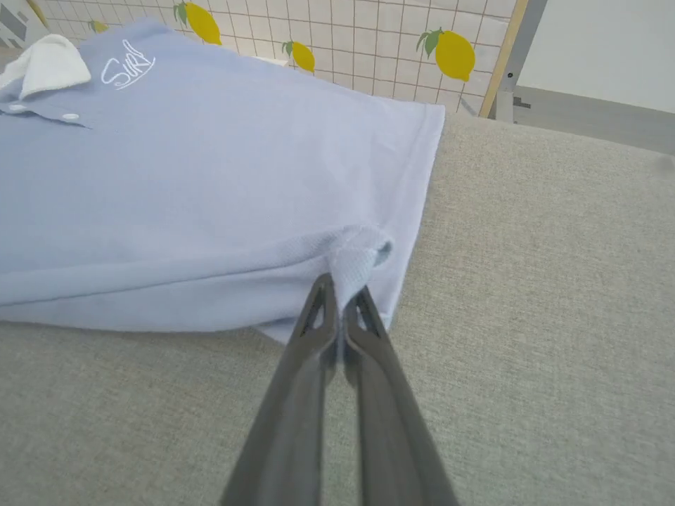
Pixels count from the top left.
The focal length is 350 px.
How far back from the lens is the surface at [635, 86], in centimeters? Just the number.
78.6
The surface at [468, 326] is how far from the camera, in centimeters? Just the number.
18.0
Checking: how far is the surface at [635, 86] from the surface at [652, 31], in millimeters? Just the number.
121
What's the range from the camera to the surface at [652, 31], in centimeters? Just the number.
69.8
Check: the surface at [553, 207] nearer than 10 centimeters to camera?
no
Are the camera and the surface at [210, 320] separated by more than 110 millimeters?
yes
